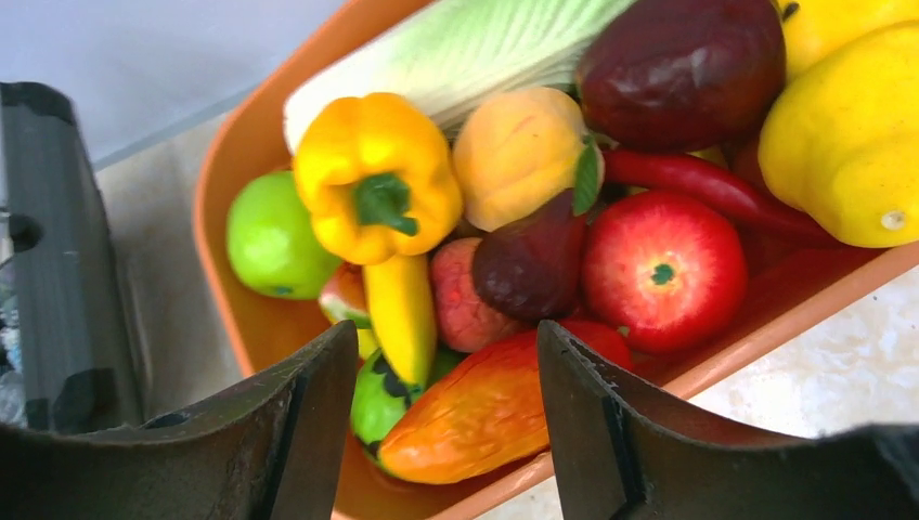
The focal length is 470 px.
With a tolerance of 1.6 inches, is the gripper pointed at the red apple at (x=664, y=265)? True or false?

false

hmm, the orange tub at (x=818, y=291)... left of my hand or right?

right

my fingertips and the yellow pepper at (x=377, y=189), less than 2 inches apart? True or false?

false

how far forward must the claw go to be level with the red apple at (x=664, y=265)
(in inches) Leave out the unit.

1.7

